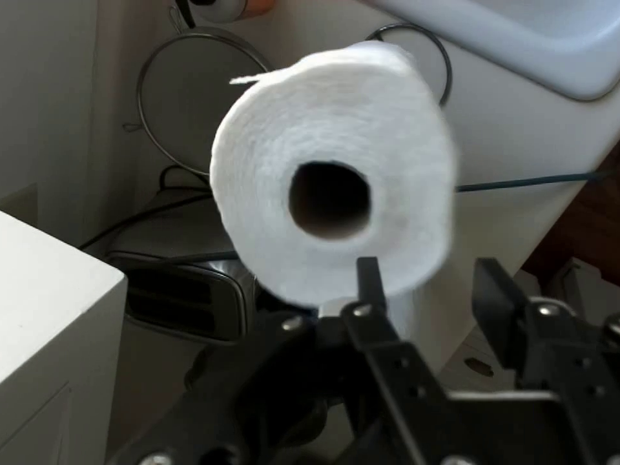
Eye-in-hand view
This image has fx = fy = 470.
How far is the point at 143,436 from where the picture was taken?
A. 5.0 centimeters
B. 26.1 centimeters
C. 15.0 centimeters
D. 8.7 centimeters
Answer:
D
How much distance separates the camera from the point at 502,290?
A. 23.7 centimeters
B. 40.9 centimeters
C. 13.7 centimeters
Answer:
C
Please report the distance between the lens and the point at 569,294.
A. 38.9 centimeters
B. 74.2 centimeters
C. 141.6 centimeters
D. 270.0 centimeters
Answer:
C
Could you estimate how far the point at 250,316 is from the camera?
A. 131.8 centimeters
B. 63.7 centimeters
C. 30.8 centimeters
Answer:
B
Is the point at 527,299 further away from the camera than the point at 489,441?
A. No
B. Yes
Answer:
B
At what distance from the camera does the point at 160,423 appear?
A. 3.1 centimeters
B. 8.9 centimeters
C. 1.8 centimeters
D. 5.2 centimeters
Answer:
B
